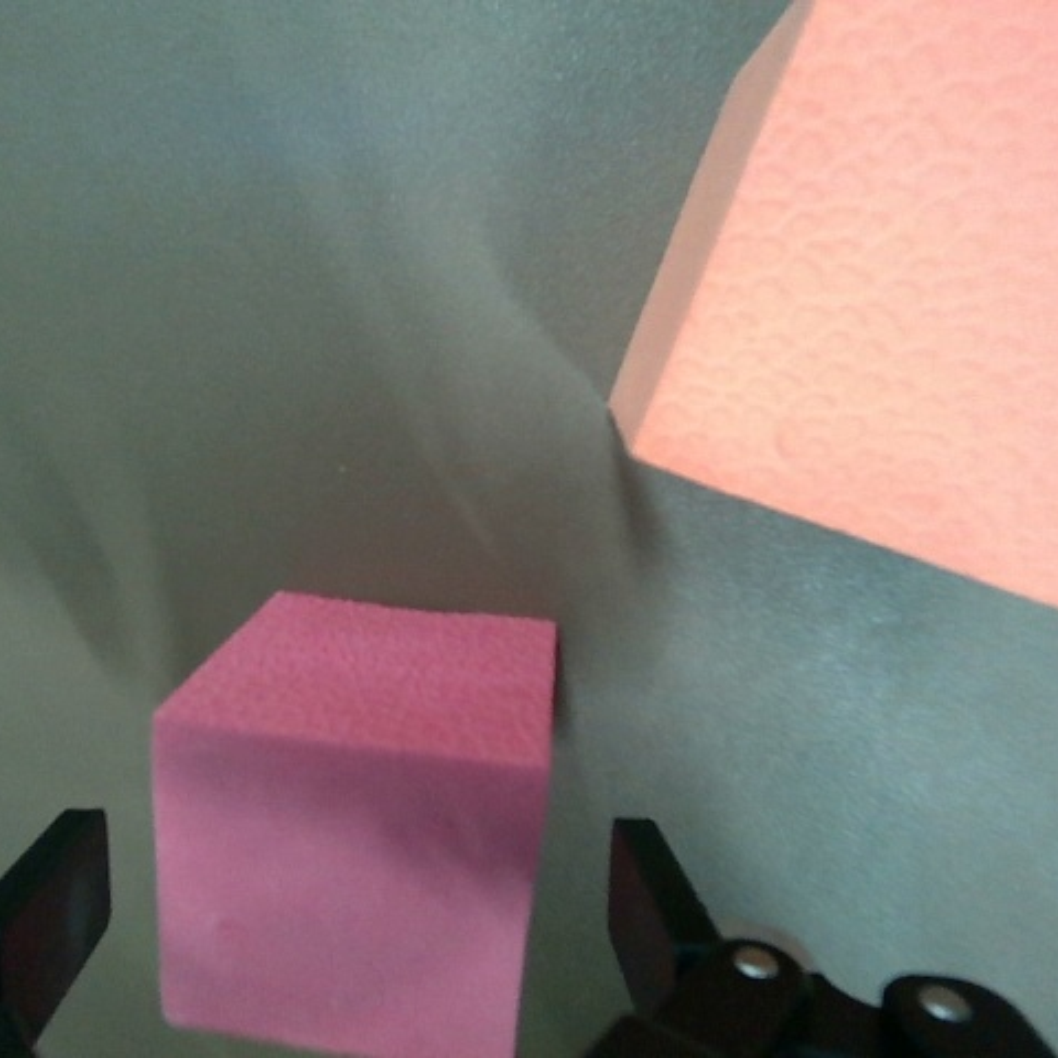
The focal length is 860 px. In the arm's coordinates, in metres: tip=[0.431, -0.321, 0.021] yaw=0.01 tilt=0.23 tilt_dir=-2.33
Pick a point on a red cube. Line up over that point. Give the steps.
Red cube: at (355, 849)
Spot straight below the gripper: (361, 861)
Offset right in the image ~ 0.006 m
Offset up in the image ~ 0.023 m
Image right, in the arm's axes = (cos(yaw), sin(yaw)) = (cos(0.01), sin(0.01)) = (1.000, 0.010)
Image up, in the arm's axes = (-sin(yaw), cos(yaw)) = (-0.010, 1.000)
Move = offset right * image right + offset up * image up = 0.006 * (1.000, 0.010) + 0.023 * (-0.010, 1.000) = (0.006, 0.023) m
Goal = tip + move = (0.431, -0.321) + (0.006, 0.023) = (0.437, -0.298) m
Length of the move = sqrt(0.006**2 + 0.023**2) = 0.024 m
Lined up already (within 0.02 m)? 0.024 >= 0.02, so no
